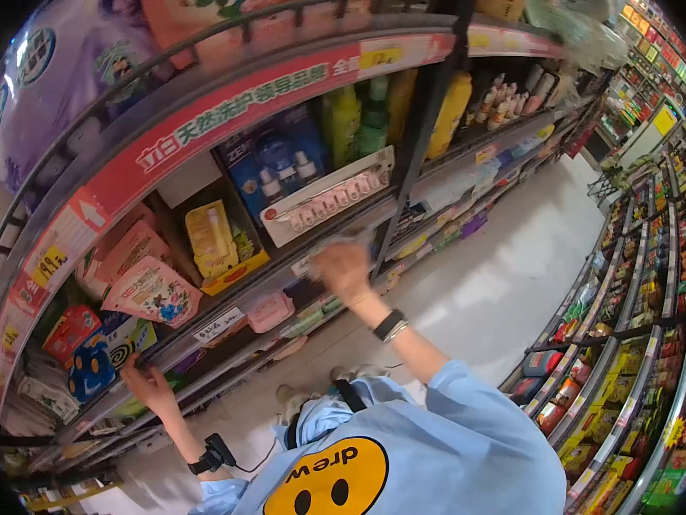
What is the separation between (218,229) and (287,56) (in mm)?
311

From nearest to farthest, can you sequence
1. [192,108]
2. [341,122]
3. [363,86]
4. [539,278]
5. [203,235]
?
[192,108], [363,86], [341,122], [203,235], [539,278]

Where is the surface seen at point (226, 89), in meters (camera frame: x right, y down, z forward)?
(-0.069, -0.100, 0.122)

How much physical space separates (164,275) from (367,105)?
36.7cm

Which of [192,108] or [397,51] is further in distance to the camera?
[397,51]

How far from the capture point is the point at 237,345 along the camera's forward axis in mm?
684

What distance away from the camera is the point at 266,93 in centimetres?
14.2

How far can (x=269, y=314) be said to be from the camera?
61.4 cm

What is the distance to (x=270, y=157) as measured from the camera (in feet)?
1.20

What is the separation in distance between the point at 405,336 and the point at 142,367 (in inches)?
18.33

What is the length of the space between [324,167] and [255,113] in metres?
0.28

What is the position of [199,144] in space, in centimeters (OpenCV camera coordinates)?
(-9.2, -7.3, 14.1)

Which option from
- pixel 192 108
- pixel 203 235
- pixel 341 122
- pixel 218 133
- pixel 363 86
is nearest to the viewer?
pixel 192 108

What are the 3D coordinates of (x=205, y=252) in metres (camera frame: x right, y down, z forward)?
(-0.222, -0.009, 0.386)

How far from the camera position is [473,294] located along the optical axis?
149.9 cm

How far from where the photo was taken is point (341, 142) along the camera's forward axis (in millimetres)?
377

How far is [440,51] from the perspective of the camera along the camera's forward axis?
0.18 meters

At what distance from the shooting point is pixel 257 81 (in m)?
0.13

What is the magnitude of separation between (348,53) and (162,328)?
44.9 centimetres

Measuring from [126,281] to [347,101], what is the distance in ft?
1.21

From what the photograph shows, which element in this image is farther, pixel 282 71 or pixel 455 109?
pixel 455 109

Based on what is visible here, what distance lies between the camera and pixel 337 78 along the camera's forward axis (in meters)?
0.16
